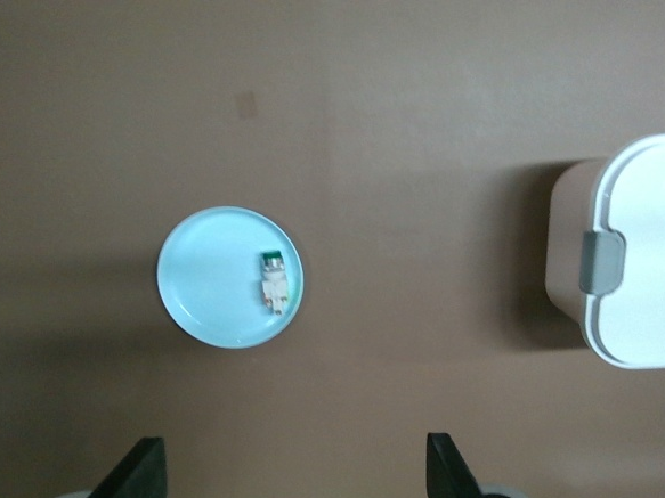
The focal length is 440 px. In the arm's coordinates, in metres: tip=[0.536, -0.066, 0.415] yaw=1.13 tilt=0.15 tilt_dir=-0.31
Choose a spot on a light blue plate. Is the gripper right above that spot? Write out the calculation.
Light blue plate: at (210, 261)
Going straight down, the gripper lands at: (311, 249)
Offset right in the picture ~ -0.131 m
Offset up in the picture ~ -0.011 m
Picture right, in the arm's axes = (cos(yaw), sin(yaw)) = (cos(1.13), sin(1.13)) = (0.427, 0.904)
Picture up, in the arm's axes = (-sin(yaw), cos(yaw)) = (-0.904, 0.427)
Move = offset right * picture right + offset up * picture up = -0.131 * (0.427, 0.904) + (-0.011) * (-0.904, 0.427) = (-0.046, -0.123) m
Goal = tip + move = (0.536, -0.066) + (-0.046, -0.123) = (0.490, -0.189) m
Length of the move = sqrt((-0.046)**2 + (-0.123)**2) = 0.131 m
Lined up (within 0.02 m)? 0.131 >= 0.02, so no
